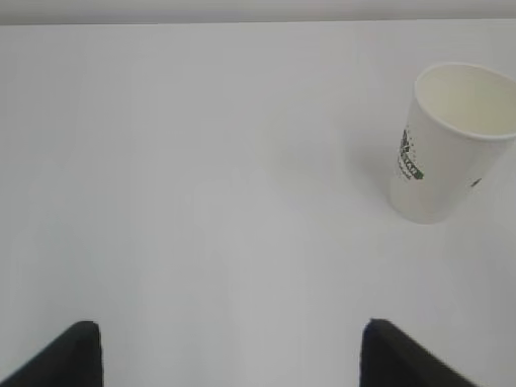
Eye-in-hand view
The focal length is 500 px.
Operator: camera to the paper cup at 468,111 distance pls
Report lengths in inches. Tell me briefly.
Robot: The camera is 16.5in from the paper cup at 468,111.
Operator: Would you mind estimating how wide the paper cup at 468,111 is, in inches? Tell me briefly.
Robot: 3.1in or so.
